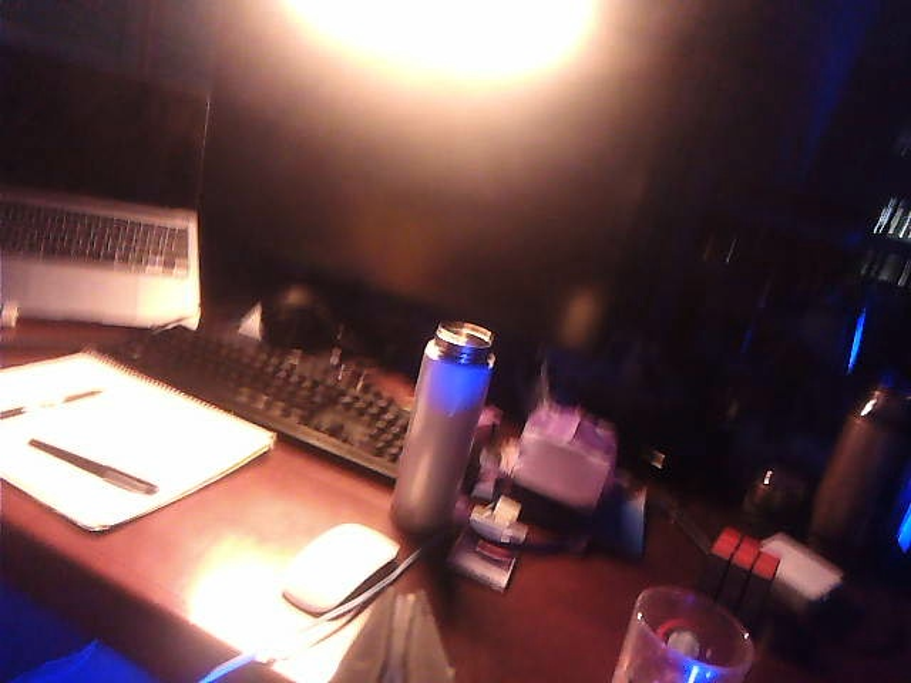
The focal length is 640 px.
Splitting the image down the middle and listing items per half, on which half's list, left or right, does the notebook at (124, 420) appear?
Left.
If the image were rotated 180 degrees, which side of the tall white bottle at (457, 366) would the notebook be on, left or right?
Right.
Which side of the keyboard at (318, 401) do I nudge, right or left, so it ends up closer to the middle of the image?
Left.
